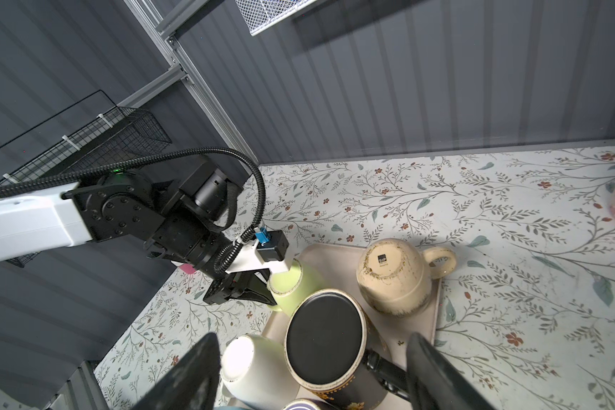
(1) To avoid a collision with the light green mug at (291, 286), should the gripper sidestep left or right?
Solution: right
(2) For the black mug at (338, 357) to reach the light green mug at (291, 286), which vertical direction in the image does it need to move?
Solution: up
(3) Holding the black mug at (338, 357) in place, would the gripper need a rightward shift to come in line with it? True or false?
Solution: true
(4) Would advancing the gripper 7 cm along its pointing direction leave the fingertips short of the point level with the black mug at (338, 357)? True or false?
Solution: true
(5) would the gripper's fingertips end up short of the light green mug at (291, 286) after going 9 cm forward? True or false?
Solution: true
